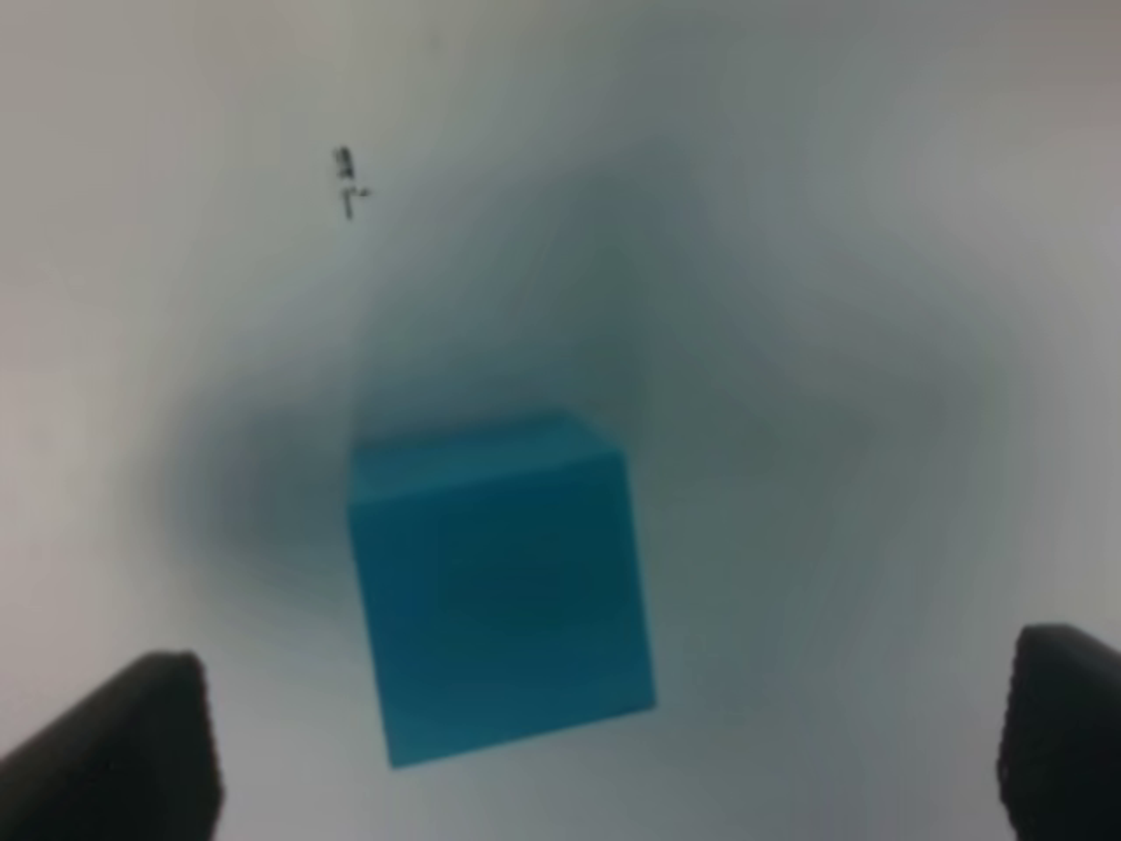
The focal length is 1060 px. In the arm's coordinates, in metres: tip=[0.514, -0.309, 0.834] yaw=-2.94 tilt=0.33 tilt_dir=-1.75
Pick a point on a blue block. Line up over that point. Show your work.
Blue block: pixel (500, 580)
Spot straight below the gripper: (542, 605)
Offset right in the image: about -0.005 m
Offset up in the image: about 0.003 m
Image right, in the arm's axes = (cos(yaw), sin(yaw)) = (cos(-2.94), sin(-2.94)) = (-0.980, -0.200)
Image up, in the arm's axes = (-sin(yaw), cos(yaw)) = (0.200, -0.980)
Move = offset right * image right + offset up * image up = -0.005 * (-0.980, -0.200) + 0.003 * (0.200, -0.980) = (0.005, -0.002) m
Target = tip + move = (0.514, -0.309) + (0.005, -0.002) = (0.519, -0.311) m
Distance to move = sqrt(0.005^2 + (-0.002)^2) = 0.005 m
Lined up already (within 0.02 m)? 0.005 < 0.02, so yes
